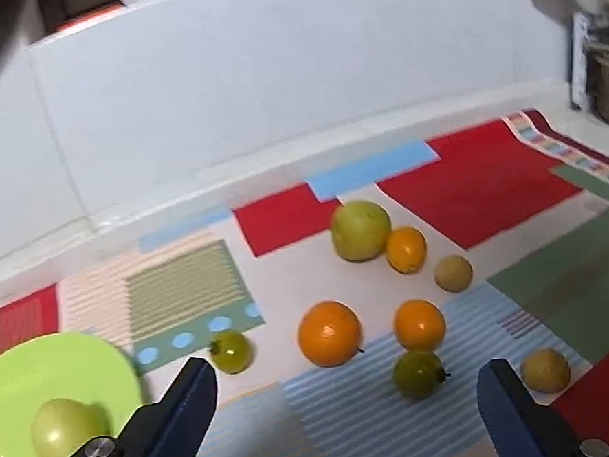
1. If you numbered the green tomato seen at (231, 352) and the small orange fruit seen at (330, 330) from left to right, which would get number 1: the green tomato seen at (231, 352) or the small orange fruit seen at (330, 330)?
The green tomato
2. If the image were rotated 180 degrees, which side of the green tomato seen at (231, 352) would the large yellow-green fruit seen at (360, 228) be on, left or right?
Left
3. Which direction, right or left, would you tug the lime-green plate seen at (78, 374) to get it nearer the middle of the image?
Right
